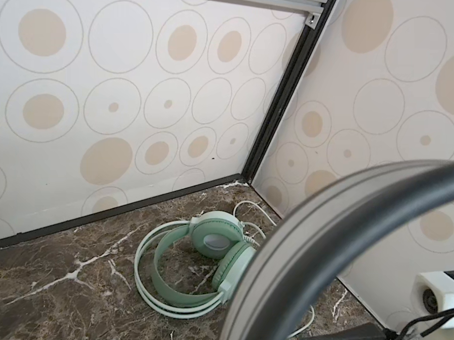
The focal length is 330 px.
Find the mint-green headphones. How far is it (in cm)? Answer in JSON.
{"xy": [216, 230], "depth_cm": 63.4}
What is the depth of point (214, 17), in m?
0.57
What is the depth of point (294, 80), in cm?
78.8
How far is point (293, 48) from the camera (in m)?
0.76
